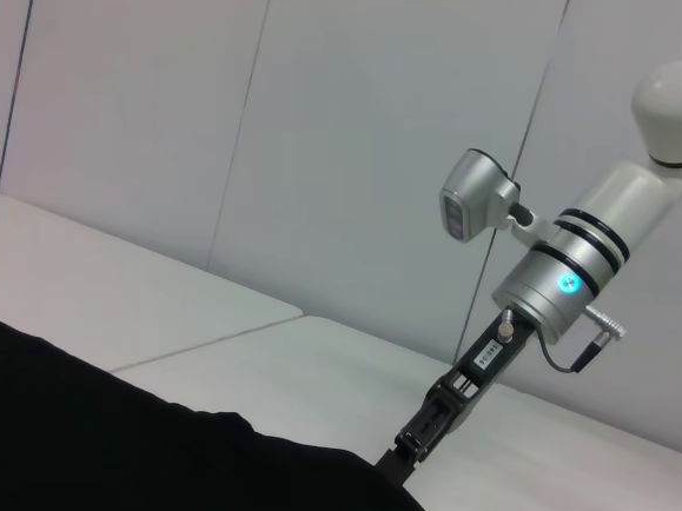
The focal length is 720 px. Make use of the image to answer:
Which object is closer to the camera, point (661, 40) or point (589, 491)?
point (589, 491)

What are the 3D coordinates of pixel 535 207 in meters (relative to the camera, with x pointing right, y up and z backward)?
(0.222, 0.055, -0.832)

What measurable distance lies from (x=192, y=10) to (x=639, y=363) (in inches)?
27.55

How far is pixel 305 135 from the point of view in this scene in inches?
36.04

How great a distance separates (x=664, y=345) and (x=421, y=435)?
0.417 m

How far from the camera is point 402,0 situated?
2.824 feet

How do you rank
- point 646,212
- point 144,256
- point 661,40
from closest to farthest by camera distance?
point 646,212 → point 661,40 → point 144,256

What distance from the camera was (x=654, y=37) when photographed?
77.7cm

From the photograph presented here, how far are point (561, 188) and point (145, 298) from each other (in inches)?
18.92

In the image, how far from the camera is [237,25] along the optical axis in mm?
931

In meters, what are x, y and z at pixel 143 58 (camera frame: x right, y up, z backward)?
(-0.269, 0.269, -0.980)

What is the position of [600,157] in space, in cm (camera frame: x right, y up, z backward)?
(28.4, 10.8, -80.5)

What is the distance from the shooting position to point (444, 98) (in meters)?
0.854

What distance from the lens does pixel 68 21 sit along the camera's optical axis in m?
1.012

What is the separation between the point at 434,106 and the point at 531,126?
0.377ft

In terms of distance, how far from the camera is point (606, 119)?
800mm

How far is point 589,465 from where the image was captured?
0.663 m

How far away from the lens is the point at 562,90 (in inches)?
31.95

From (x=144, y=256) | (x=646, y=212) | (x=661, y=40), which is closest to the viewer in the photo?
(x=646, y=212)

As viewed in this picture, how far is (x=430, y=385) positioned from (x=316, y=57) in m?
0.429

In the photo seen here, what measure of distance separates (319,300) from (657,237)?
15.80 inches

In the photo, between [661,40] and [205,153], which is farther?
[205,153]
